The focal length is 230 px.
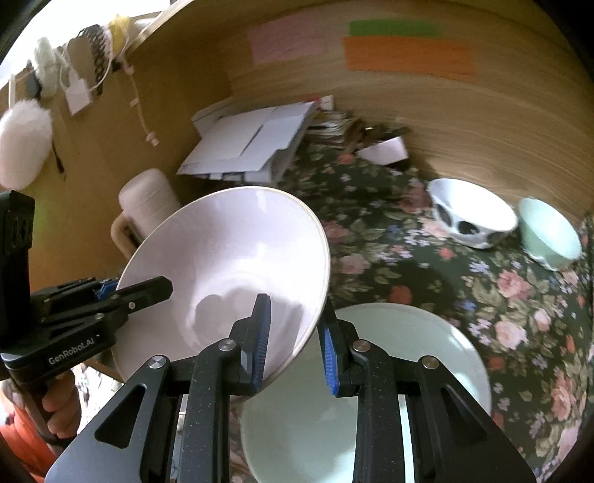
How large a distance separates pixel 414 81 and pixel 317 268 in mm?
334

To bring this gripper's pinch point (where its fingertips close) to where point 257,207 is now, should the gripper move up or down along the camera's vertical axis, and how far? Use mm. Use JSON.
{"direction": "up", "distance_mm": 65}

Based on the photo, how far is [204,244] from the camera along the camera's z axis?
0.182 metres

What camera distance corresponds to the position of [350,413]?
5.89 inches

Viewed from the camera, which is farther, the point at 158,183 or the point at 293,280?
the point at 158,183

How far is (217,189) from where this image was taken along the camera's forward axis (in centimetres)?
37.6

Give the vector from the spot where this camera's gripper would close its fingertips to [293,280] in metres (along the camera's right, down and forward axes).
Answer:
(0.000, -0.015, 0.014)

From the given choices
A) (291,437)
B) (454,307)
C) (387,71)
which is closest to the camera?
(291,437)

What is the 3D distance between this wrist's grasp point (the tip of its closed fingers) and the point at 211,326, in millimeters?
69

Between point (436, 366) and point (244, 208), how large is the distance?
0.511 feet

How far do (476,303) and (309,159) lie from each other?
0.904 ft

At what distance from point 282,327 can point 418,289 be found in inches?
6.65

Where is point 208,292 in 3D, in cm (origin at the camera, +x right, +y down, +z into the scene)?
(-6.6, 3.7, 17.3)

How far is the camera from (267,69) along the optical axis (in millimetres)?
340

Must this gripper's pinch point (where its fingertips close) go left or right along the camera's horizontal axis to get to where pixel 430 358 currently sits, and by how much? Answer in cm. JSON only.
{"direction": "right", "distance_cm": 5.0}

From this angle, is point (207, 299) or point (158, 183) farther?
point (158, 183)

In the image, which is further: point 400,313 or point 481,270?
point 481,270

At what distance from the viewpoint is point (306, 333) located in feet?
0.296

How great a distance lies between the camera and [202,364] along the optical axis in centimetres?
6.6

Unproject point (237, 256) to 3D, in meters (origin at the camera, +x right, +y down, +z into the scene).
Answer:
(-0.042, 0.008, 0.178)

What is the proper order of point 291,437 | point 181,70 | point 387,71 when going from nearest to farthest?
point 291,437, point 387,71, point 181,70

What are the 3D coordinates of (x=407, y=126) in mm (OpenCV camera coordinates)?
(189, -194, 301)

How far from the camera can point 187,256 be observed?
180 mm

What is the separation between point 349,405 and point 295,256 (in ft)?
0.445

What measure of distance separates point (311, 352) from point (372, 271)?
0.119 meters

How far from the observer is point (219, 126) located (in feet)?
1.191

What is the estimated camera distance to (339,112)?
0.325 metres
